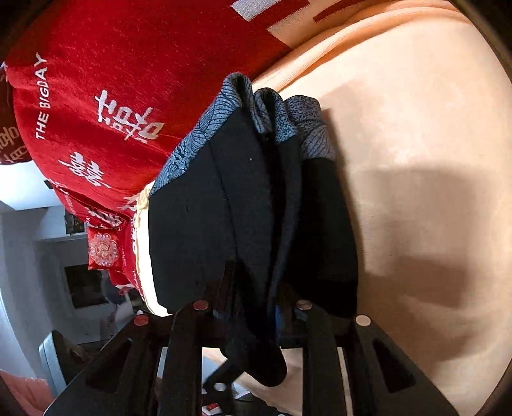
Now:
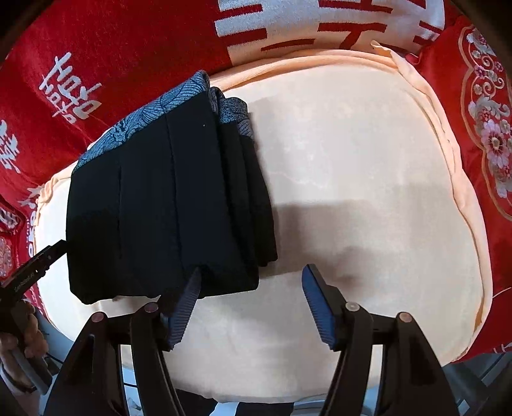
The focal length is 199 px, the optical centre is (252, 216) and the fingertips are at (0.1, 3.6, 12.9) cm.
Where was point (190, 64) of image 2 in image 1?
[233, 64]
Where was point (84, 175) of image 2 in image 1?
[157, 204]
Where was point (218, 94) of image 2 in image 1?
[270, 98]
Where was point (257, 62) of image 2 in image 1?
[320, 36]
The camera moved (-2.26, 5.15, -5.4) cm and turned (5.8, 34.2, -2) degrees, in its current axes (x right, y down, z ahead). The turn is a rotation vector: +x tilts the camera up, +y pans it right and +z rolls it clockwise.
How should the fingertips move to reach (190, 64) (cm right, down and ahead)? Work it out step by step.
Match in image 1: (233, 64)
Lens distortion: too large to triangulate
Depth: about 19.5 cm
Right of the camera: about -8.3 cm
Down from the camera: about -20.3 cm
Offset = (right, down, depth) - fingertips = (-8.3, -20.3, 19.5) - (0.1, 3.6, 12.9) = (-8.4, -23.9, 6.6) cm
Between the fingers? no
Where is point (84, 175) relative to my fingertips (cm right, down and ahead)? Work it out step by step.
Match in image 1: (157, 204)
Lens distortion: too large to triangulate
Depth: about 17.4 cm
Right of the camera: about -20.6 cm
Down from the camera: about -5.1 cm
Offset = (right, down, depth) - fingertips = (-20.6, -5.1, 17.4) - (0.1, 3.6, 12.9) = (-20.7, -8.7, 4.5) cm
Between the fingers? no
